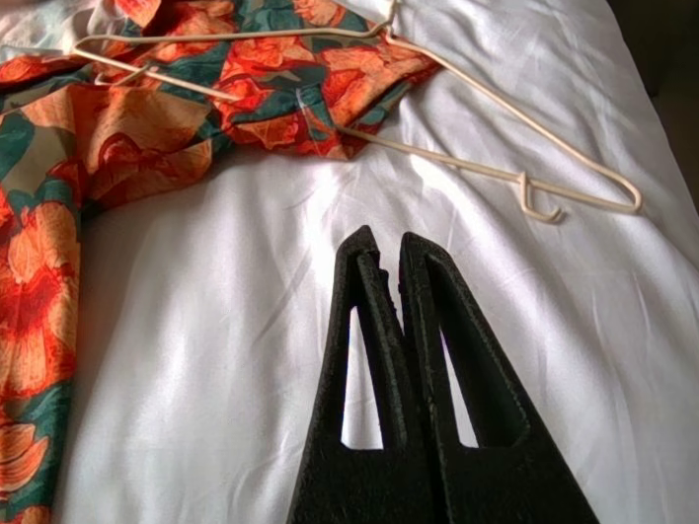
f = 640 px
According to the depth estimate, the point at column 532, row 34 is 48.6 centimeters from the camera.
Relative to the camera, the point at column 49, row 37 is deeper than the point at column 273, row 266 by 15.1 centimeters.
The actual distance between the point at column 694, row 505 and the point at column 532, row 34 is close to 35.2 centimeters.
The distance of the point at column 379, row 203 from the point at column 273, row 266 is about 7.4 centimeters.
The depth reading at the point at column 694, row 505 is 27.4 centimeters.
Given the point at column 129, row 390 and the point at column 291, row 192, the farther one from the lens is the point at column 291, row 192.
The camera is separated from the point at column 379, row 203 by 37.2 centimeters.
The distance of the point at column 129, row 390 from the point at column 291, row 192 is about 15.0 centimeters.
